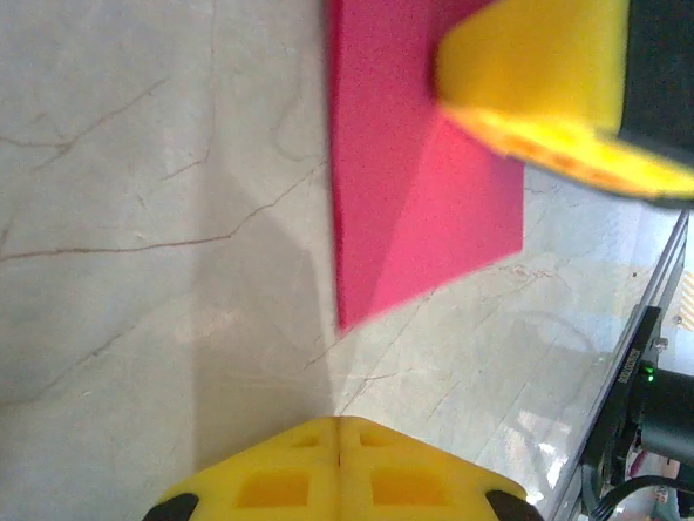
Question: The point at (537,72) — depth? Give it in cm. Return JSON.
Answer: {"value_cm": 9.1}

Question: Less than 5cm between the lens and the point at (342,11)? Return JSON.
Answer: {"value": false}

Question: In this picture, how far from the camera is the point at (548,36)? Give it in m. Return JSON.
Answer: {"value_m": 0.089}

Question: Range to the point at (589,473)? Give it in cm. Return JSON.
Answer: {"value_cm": 28.7}

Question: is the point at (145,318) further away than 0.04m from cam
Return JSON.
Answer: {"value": true}

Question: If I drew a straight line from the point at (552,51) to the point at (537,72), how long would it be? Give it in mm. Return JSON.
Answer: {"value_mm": 4}

